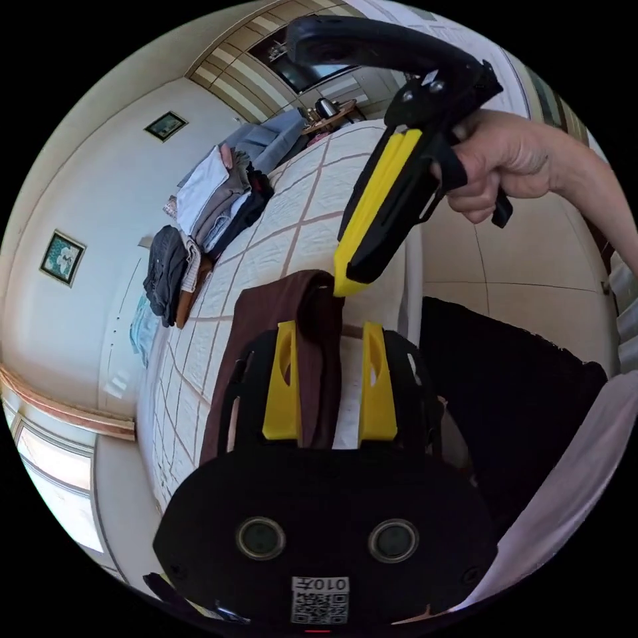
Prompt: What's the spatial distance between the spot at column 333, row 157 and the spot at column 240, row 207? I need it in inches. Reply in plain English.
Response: The segment joining the spot at column 333, row 157 and the spot at column 240, row 207 has a length of 12.6 inches.

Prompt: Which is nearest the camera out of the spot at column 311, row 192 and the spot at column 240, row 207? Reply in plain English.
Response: In this photo, of the spot at column 311, row 192 and the spot at column 240, row 207, the one closer to the camera is the spot at column 311, row 192.

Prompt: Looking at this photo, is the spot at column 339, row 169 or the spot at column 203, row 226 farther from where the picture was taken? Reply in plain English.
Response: Of the two, the spot at column 339, row 169 and the spot at column 203, row 226, the farther is the spot at column 203, row 226.

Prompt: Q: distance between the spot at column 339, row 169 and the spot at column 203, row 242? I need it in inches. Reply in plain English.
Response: The segment joining the spot at column 339, row 169 and the spot at column 203, row 242 has a length of 20.0 inches.

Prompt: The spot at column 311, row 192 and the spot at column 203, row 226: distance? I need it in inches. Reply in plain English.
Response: The segment joining the spot at column 311, row 192 and the spot at column 203, row 226 has a length of 14.9 inches.

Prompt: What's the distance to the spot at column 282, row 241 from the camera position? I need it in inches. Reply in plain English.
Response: The spot at column 282, row 241 is at a depth of 14.6 inches.

